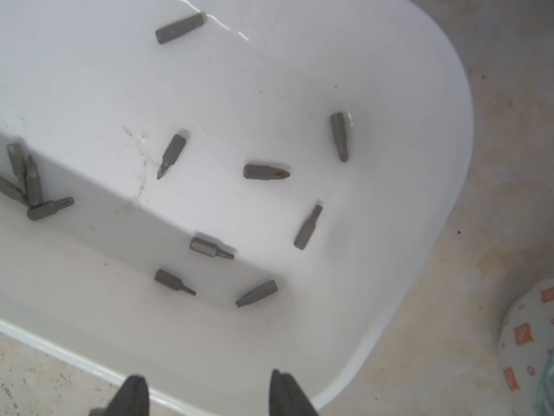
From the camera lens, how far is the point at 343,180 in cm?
19.5

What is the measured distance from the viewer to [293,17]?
0.478ft

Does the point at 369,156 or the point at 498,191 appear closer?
the point at 369,156

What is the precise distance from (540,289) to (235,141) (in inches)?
6.75

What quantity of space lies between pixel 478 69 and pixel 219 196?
157 millimetres

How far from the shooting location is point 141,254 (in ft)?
0.578

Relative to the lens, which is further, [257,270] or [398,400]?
[398,400]

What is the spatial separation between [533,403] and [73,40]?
0.272 m

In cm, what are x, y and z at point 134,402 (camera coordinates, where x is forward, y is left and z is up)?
(7.8, 3.5, -4.4)

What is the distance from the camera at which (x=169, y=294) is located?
0.183 m

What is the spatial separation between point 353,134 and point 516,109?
0.094 metres

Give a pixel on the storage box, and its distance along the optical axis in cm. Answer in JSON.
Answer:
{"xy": [449, 134], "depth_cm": 13.6}

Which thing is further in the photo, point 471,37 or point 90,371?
point 471,37

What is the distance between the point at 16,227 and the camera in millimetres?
159

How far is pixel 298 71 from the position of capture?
6.98 inches

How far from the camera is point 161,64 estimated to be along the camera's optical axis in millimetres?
160

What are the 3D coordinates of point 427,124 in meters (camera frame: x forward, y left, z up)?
(0.144, -0.058, 0.031)

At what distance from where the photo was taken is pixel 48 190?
0.158 meters
